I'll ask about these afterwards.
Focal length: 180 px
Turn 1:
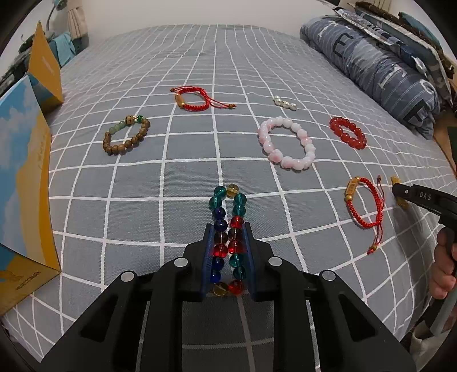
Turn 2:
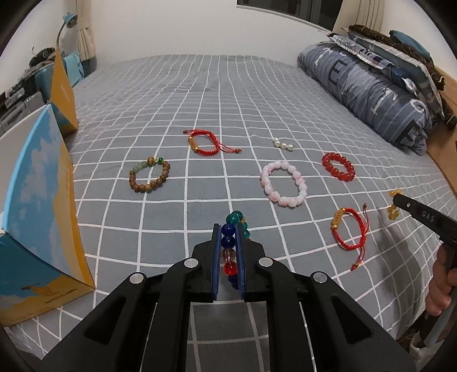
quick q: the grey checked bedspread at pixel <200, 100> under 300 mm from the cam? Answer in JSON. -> {"estimate": false}
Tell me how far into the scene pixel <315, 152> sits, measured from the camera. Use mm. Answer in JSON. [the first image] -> {"estimate_mm": 182}
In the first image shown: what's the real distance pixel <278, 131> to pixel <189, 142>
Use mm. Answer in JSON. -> {"estimate_mm": 104}
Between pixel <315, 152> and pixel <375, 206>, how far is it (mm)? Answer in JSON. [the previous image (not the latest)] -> {"estimate_mm": 99}
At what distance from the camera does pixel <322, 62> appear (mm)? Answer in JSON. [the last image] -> {"estimate_mm": 695}
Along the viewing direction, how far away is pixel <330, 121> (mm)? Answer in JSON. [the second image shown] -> {"estimate_mm": 459}
